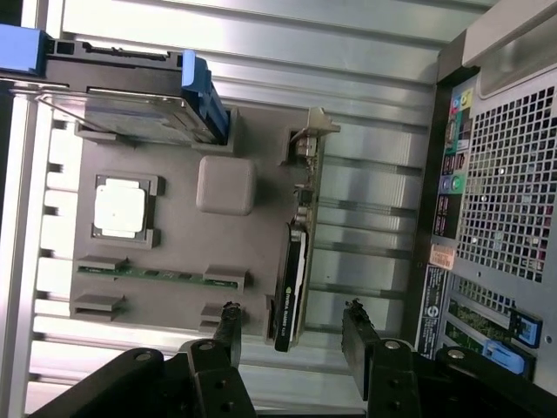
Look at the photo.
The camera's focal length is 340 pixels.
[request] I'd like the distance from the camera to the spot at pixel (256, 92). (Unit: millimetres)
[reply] 315
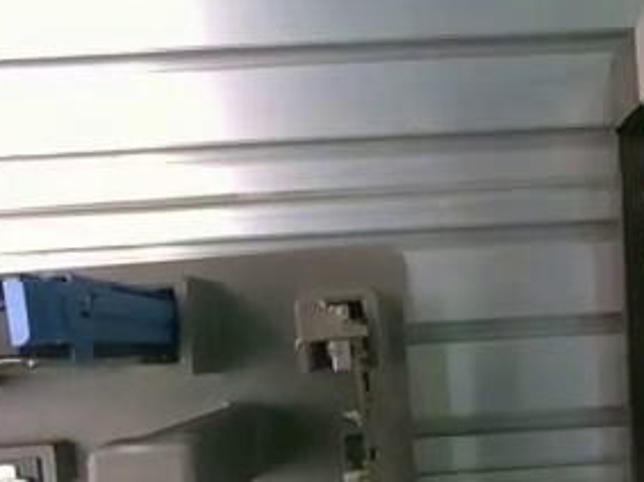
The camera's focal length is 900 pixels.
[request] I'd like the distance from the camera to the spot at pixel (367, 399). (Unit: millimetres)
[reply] 308
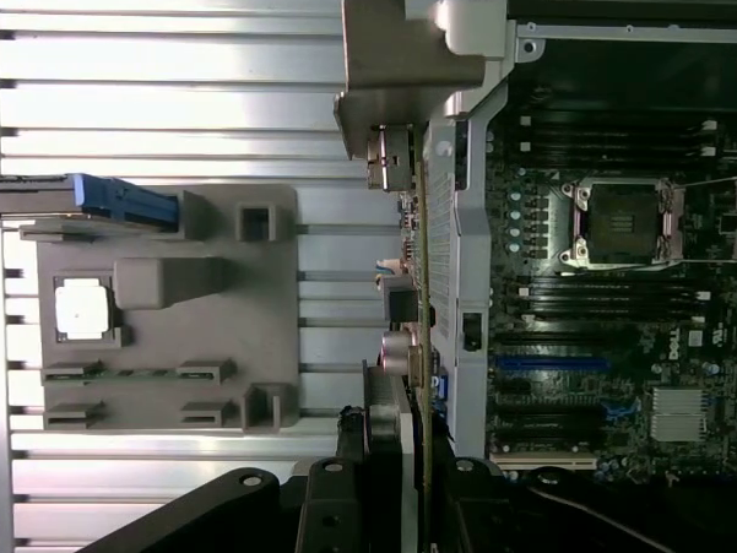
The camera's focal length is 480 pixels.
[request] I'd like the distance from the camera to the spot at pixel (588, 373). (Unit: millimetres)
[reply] 399
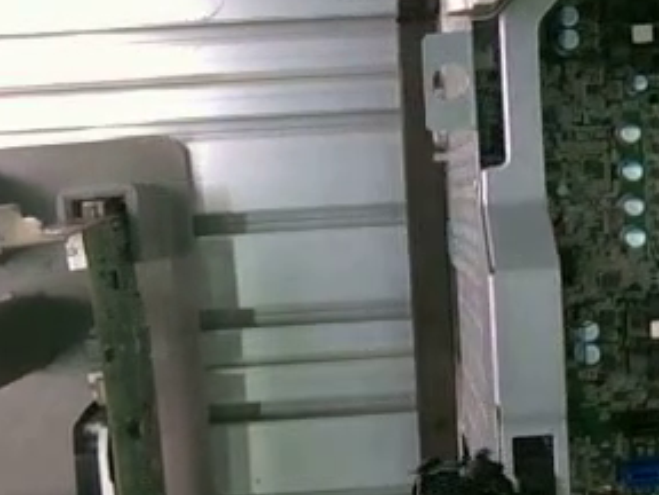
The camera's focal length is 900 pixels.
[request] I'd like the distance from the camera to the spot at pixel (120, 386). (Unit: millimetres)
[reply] 316
